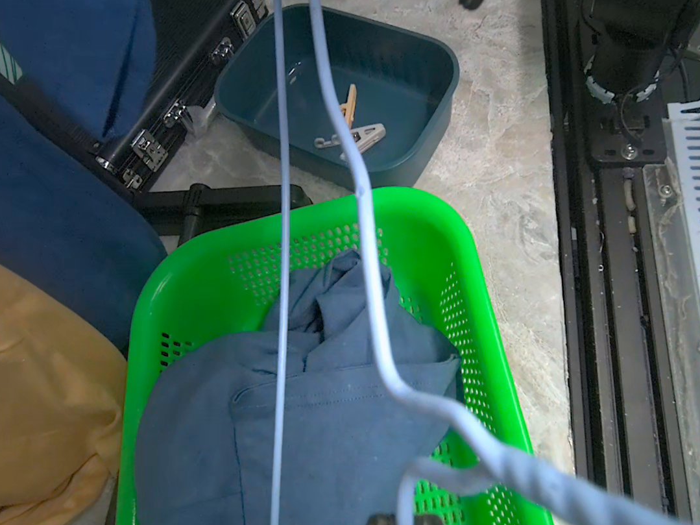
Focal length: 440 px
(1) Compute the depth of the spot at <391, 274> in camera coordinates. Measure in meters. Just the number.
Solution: 0.372
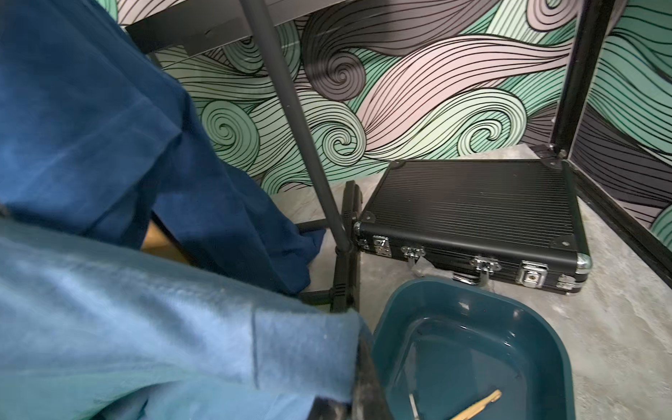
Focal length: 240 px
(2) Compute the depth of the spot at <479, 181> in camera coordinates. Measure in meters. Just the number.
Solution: 0.415
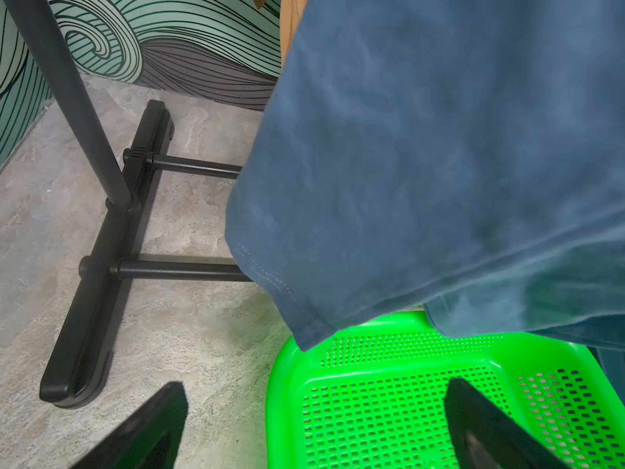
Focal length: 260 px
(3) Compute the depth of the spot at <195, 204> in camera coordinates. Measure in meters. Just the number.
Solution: 0.378
